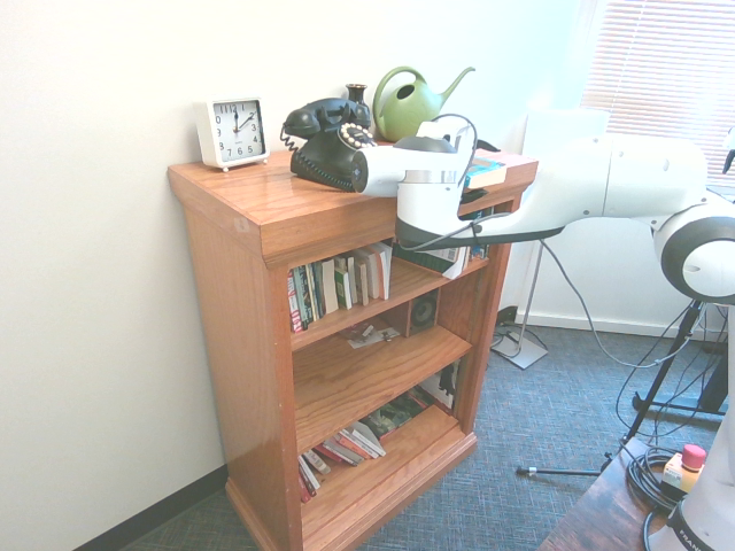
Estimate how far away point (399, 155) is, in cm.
71.6
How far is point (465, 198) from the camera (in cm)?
94.5
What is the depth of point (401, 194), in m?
0.730
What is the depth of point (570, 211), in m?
0.613
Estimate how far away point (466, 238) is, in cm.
70.0
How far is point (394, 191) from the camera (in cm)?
78.4
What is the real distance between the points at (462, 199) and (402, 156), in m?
0.268
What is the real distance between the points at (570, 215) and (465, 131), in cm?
31.0
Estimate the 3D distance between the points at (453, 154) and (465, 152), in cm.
19.0
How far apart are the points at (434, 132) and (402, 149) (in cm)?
12.9
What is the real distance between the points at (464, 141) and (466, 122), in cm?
3.7
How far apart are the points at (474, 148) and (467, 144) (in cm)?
3.4
